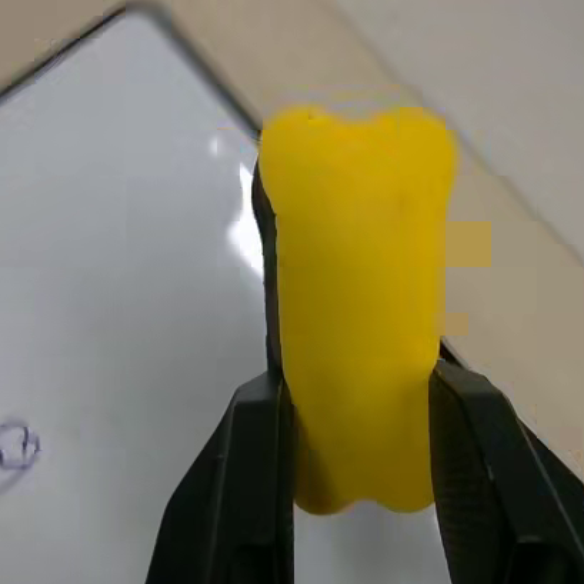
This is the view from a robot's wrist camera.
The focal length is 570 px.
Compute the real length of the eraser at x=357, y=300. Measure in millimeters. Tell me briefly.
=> I'd guess 64 mm.
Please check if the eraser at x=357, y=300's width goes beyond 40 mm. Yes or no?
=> no
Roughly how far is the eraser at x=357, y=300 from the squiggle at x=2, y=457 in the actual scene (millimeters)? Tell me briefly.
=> I get 150 mm.
